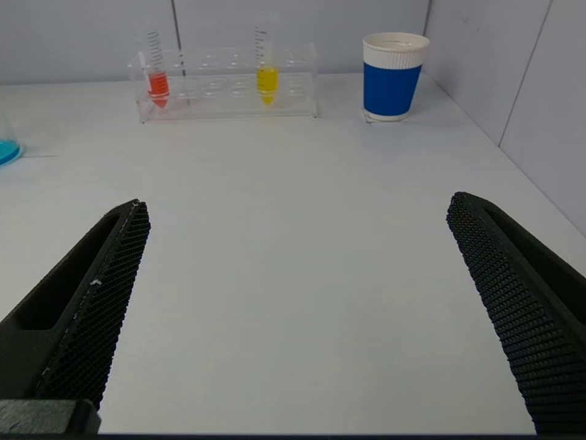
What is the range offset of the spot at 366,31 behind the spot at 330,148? about 0.194 metres
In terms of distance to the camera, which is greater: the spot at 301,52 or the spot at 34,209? the spot at 301,52
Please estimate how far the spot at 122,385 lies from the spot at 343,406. about 0.128 metres
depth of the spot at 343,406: about 0.218 metres
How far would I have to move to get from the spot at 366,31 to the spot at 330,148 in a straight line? about 0.305 metres
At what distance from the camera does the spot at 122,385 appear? about 0.225 metres
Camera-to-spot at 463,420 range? about 0.214 metres
